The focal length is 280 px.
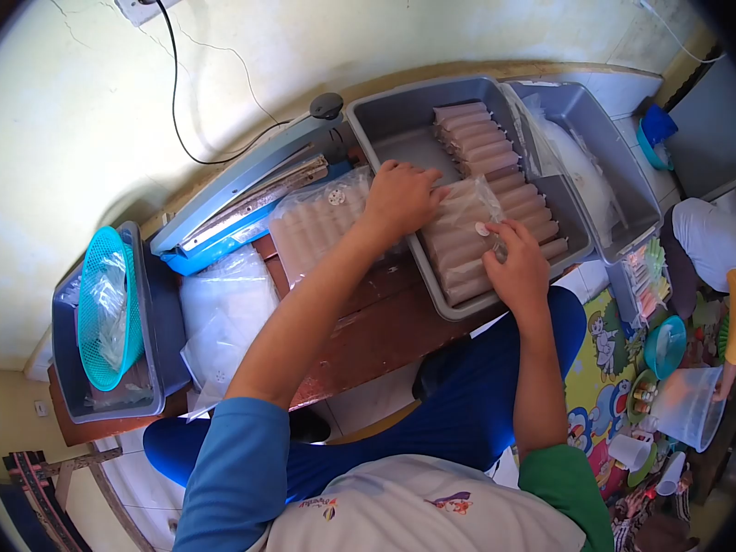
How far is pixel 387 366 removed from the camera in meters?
0.465

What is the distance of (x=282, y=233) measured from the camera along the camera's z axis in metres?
0.416

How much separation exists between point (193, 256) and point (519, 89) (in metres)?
0.700

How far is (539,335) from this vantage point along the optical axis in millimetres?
304

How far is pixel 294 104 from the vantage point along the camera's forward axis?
445 millimetres

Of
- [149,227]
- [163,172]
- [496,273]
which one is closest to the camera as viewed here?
[496,273]

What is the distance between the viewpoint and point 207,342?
474mm

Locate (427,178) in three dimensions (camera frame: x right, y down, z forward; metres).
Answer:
(0.078, -0.127, 0.346)

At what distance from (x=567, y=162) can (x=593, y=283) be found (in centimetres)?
52.5

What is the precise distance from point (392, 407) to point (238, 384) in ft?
1.843

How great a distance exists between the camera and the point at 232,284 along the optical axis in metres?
0.496

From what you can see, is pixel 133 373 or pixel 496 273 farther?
pixel 133 373

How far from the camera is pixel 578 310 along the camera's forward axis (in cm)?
36.9

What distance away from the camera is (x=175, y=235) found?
40.0 centimetres

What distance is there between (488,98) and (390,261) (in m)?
0.397

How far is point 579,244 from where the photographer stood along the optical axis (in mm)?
385

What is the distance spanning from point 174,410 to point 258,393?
0.390 meters

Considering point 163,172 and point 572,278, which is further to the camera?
point 572,278

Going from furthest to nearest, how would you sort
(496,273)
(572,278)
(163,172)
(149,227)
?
(572,278) > (149,227) > (163,172) > (496,273)

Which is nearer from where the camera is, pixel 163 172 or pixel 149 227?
pixel 163 172

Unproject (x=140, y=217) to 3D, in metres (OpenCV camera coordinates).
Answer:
(-0.547, -0.149, 0.507)

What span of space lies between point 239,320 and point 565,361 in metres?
0.583

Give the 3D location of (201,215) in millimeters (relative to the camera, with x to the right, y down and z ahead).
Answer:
(-266, -100, 390)
